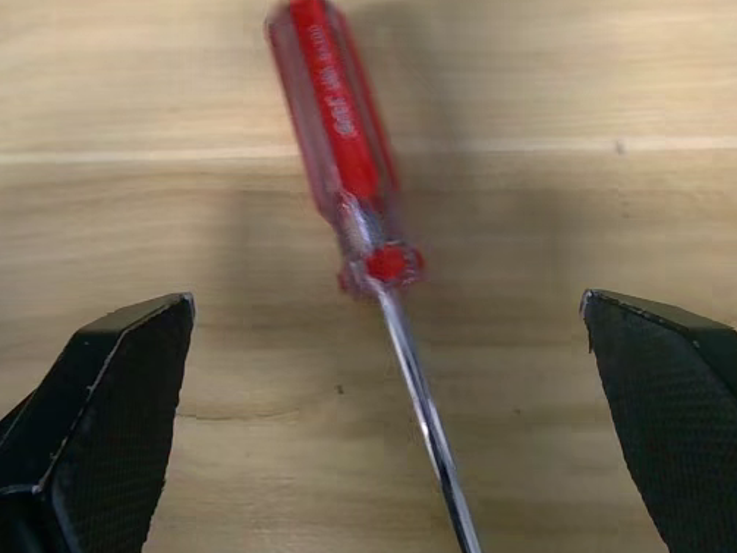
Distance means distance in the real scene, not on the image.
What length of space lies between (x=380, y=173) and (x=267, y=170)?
34 millimetres

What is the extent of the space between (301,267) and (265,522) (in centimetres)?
6.3

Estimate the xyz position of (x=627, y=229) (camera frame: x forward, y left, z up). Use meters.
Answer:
(0.160, -0.070, 0.013)

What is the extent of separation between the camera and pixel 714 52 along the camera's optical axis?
176 millimetres

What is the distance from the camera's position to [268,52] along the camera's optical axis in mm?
167

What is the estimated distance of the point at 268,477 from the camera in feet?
0.455

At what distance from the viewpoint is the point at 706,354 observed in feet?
0.244

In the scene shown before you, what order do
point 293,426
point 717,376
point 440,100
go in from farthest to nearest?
point 440,100 > point 293,426 > point 717,376

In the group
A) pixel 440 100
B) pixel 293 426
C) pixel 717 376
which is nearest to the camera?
pixel 717 376

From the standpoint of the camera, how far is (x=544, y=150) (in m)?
0.164

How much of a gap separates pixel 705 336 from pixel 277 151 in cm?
11.5

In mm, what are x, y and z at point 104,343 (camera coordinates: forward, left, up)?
(72, 34, -9)

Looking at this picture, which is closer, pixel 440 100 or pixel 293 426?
pixel 293 426

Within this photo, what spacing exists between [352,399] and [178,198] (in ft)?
0.235

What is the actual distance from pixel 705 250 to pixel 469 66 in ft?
0.272

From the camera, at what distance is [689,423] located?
0.248 ft

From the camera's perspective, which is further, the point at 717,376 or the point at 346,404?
the point at 346,404

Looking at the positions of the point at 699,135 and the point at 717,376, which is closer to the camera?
the point at 717,376

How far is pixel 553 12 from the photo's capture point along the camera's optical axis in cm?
17.7

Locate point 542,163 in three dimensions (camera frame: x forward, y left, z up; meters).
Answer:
(0.163, -0.048, 0.032)

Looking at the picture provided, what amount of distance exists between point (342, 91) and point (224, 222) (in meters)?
0.046

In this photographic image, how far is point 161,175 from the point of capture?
0.156 meters

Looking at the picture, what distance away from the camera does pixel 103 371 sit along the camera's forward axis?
67 mm
